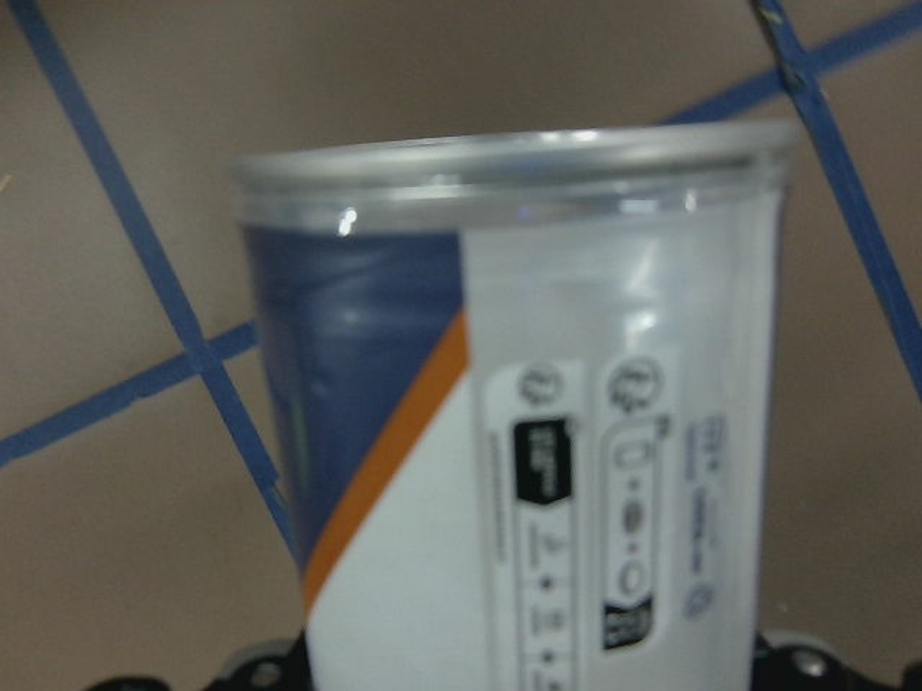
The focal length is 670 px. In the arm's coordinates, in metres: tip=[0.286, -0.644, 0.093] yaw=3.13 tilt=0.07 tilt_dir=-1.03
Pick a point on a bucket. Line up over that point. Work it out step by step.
Bucket: pixel (533, 477)
Spot straight below the gripper: (507, 489)
Error right in the image ≈ 0.002 m
Error up in the image ≈ 0.043 m
Image right, in the arm's axes = (cos(yaw), sin(yaw)) = (cos(3.13), sin(3.13)) = (-1.000, 0.012)
Image up, in the arm's axes = (-sin(yaw), cos(yaw)) = (-0.012, -1.000)
Move = error right × image right + error up × image up = 0.002 × (-1.000, 0.012) + 0.043 × (-0.012, -1.000) = (-0.003, -0.043) m
New position = tip + move = (0.286, -0.644) + (-0.003, -0.043) = (0.283, -0.687) m
Distance to move = √((-0.003)² + (-0.043)²) = 0.043 m
Lined up to begin with (within 0.02 m)? 0.043 ≥ 0.02, so no
